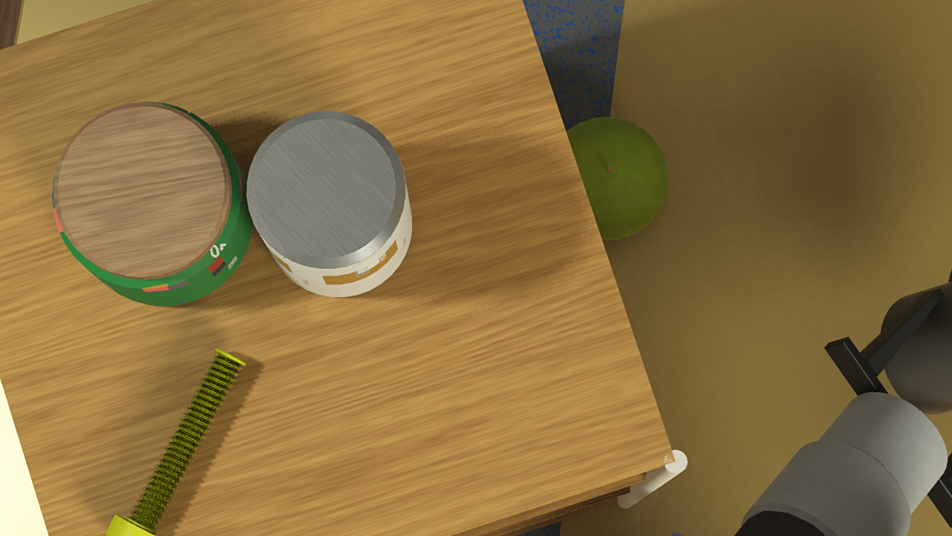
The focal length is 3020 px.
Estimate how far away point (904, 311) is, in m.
1.688
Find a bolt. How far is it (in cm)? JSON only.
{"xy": [179, 450], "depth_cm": 133.9}
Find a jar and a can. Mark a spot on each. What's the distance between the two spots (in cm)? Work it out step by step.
Jar: at (152, 203), depth ≈ 126.9 cm
Can: at (331, 203), depth ≈ 124.6 cm
Offset in the image plane ≈ 7.6 cm
Depth offset = 126.9 − 124.6 = 2.3 cm
Straight-line distance = √(offset in the image plane² + depth offset²) = √(7.6² + 2.3²) = 7.9 cm
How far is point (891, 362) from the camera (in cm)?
171.2
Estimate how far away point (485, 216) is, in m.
1.368
